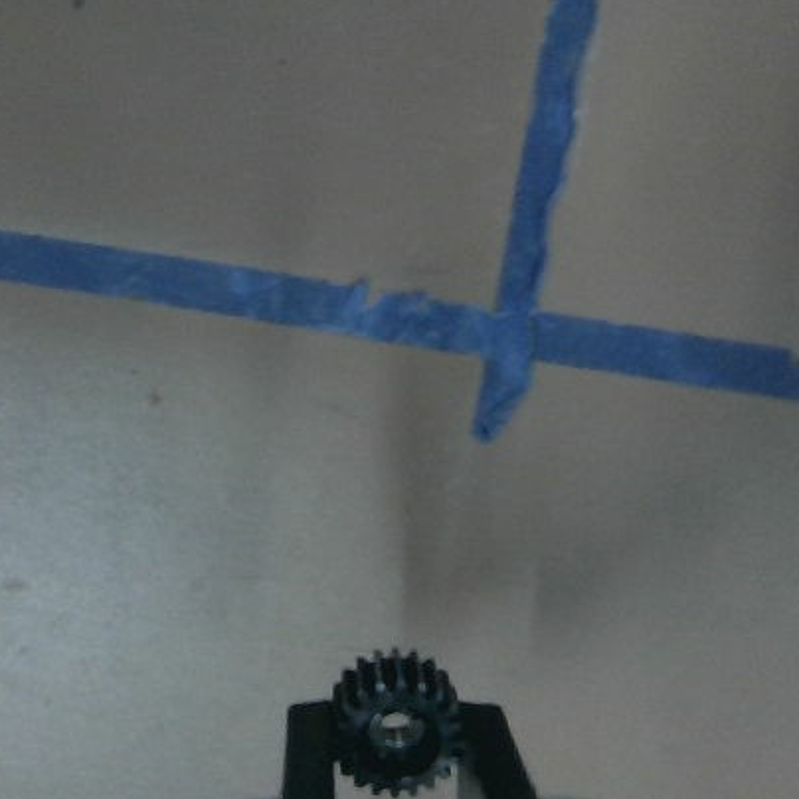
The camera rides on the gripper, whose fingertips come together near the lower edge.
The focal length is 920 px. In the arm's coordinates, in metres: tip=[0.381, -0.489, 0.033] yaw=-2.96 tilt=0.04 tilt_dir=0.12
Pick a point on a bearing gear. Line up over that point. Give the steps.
Bearing gear: pixel (386, 720)
Spot straight below the gripper: (394, 762)
Offset right in the picture ≈ -0.002 m
Offset up in the picture ≈ 0.008 m
Picture right, in the arm's axes = (cos(yaw), sin(yaw)) = (cos(-2.96), sin(-2.96)) = (-0.984, -0.181)
Picture up, in the arm's axes = (-sin(yaw), cos(yaw)) = (0.181, -0.984)
Move = offset right · picture right + offset up · picture up = -0.002 · (-0.984, -0.181) + 0.008 · (0.181, -0.984) = (0.003, -0.008) m
New position = tip + move = (0.381, -0.489) + (0.003, -0.008) = (0.384, -0.497) m
Distance to move = √(0.003² + (-0.008)²) = 0.009 m
Lined up to begin with (within 0.02 m)? 0.009 < 0.02, so yes
